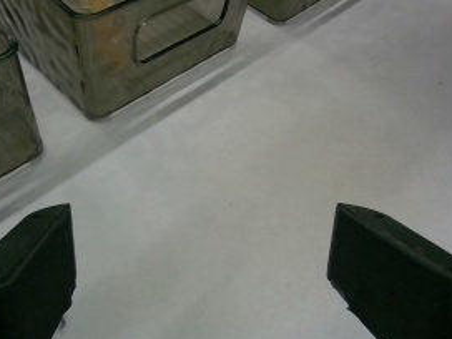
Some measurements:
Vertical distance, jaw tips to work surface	8.7 centimeters
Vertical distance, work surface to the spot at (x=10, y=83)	6.1 centimeters
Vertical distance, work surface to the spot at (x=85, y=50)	5.7 centimeters
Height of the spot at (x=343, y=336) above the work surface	0.0 centimeters
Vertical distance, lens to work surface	18.8 centimeters
